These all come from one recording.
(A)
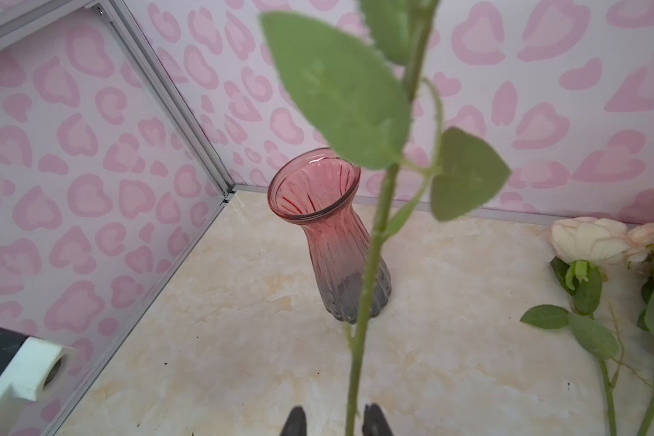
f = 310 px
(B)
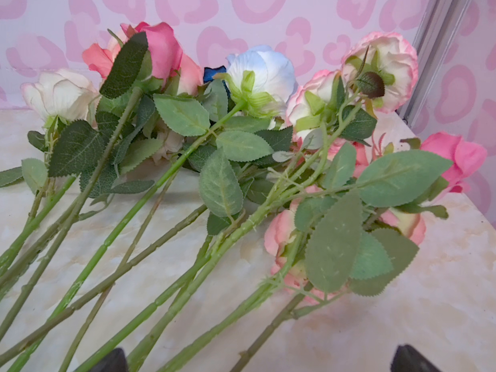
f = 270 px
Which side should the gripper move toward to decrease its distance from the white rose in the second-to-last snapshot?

Right.

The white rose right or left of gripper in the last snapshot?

Left.

